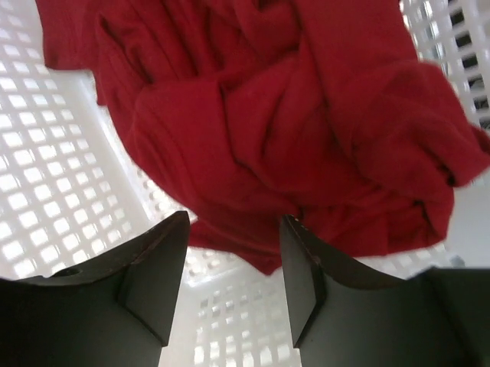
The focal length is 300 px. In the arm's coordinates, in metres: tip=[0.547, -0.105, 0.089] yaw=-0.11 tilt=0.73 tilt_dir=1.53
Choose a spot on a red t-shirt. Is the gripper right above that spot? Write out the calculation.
Red t-shirt: pixel (269, 115)
Where the gripper would land: (235, 213)
Offset right in the image ≈ 0.017 m
Offset up in the image ≈ 0.051 m
Image right, in the arm's axes = (cos(yaw), sin(yaw)) = (cos(-0.11), sin(-0.11)) = (0.994, -0.110)
Image up, in the arm's axes = (-sin(yaw), cos(yaw)) = (0.110, 0.994)
Move = offset right * image right + offset up * image up = 0.017 * (0.994, -0.110) + 0.051 * (0.110, 0.994) = (0.023, 0.049) m
Goal = tip + move = (0.547, -0.105) + (0.023, 0.049) = (0.570, -0.056) m
Distance to move = sqrt(0.023^2 + 0.049^2) = 0.054 m
Lined up (within 0.02 m)? 0.054 >= 0.02, so no
